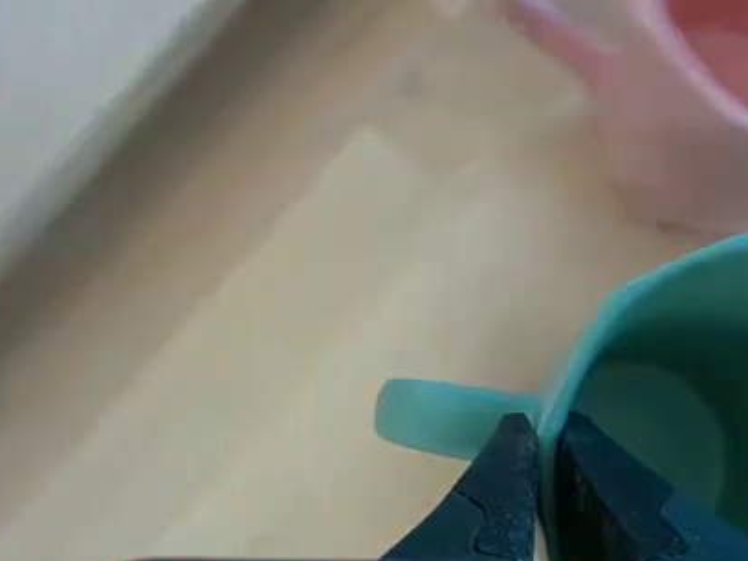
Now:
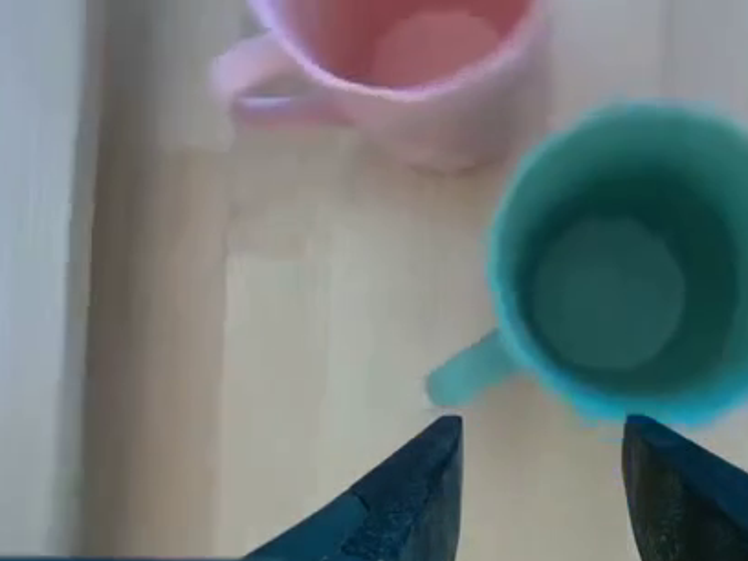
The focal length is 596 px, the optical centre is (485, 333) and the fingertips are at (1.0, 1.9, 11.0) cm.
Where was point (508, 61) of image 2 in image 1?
out of view
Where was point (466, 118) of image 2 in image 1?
[732, 175]
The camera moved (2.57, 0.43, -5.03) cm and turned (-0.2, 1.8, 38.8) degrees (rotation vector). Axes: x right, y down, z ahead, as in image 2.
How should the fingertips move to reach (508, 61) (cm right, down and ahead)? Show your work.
In image 1: out of view, so can't triangulate
Estimated depth ~ 16.3 cm
Right of the camera = (x - centre x) * depth / focal length = (508 - 485) * 16.3 / 596 = 0.6 cm
Down from the camera = (y - centre y) * depth / focal length = (61 - 333) * 16.3 / 596 = -7.4 cm
Offset = (right, down, depth) - fingertips = (0.6, -7.4, 16.3) - (1.0, 1.9, 11.0) = (-0.4, -9.3, 5.3) cm
Between the fingers? no
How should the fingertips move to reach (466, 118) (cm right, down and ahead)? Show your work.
In image 1: (732, 175)
Lens distortion: small
Without the rotation = (732, 175) rotated by (0.2, -1.8, -38.8) degrees = (560, 61)
Shift in x = 560 - 466 = 94 px
Pixels from centre = 560 - 485 = 75 px
Depth = (focal length * move right - pixels from centre * move ahead) / shift = (596 * 2.57 - 75 * (-5.03)) / 94 = (1531.72 - (-377.25)) / 94 = 1908.97 / 94 = 20.3 cm
Right of the camera = (x - centre x) * depth / focal length = (466 - 485) * 20.3 / 596 = -0.6 cm
Down from the camera = (y - centre y) * depth / focal length = (118 - 333) * 20.3 / 596 = -7.3 cm
Offset = (right, down, depth) - fingertips = (-0.6, -7.3, 20.3) - (1.0, 1.9, 11.0) = (-1.6, -9.2, 9.3) cm
Between the fingers? no
